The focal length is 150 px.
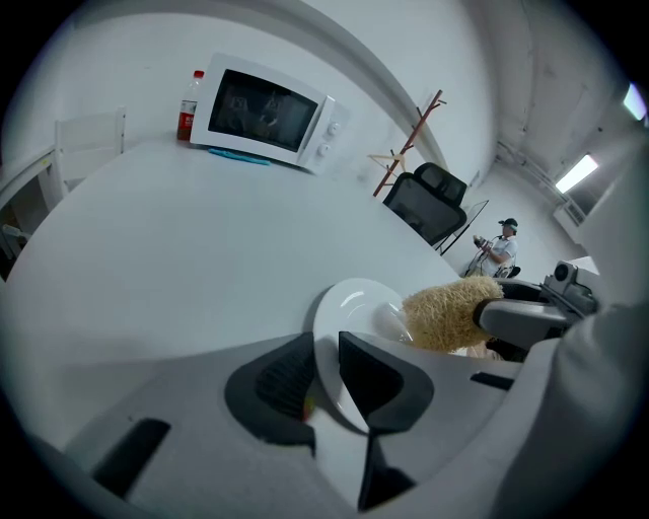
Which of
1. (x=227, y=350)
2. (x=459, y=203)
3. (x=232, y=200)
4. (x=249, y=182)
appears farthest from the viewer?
(x=459, y=203)

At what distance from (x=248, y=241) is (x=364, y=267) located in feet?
0.488

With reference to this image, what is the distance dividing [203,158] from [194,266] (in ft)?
1.045

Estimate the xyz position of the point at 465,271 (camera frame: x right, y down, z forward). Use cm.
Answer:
(335.7, 28.3, 287.5)

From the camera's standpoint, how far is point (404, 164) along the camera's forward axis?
0.949 metres

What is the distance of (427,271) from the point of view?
330mm

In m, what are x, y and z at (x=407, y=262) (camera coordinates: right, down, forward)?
(0.175, 0.006, 0.302)

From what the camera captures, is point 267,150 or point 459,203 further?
point 459,203

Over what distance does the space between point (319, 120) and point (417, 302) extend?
506 millimetres

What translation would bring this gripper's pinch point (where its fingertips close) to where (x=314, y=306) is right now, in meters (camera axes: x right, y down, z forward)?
(-0.016, -0.013, 0.017)

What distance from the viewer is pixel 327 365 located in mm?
98

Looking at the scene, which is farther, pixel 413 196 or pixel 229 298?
pixel 413 196

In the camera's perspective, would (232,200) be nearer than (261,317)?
No

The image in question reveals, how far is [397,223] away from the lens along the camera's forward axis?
1.775 feet

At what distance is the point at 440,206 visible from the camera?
752 mm

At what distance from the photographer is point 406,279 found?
241 mm

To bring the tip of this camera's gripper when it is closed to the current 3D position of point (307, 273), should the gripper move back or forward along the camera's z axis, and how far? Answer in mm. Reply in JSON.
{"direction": "forward", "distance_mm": 42}

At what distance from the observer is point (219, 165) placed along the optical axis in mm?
252

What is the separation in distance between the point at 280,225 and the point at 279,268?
2.90 inches

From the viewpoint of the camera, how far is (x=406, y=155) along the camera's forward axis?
1.191 meters

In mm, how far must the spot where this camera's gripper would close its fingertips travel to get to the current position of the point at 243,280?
82

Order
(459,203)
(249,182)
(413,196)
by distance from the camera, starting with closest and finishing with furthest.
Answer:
(249,182) < (459,203) < (413,196)

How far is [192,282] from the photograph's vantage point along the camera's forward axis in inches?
3.60

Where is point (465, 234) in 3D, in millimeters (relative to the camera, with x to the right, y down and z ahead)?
(2707, -474, 2303)

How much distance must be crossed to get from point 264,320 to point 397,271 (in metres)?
0.223

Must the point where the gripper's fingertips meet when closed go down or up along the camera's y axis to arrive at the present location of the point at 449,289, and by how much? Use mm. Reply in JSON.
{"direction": "up", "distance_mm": 27}

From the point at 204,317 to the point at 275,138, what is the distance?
47.2 cm
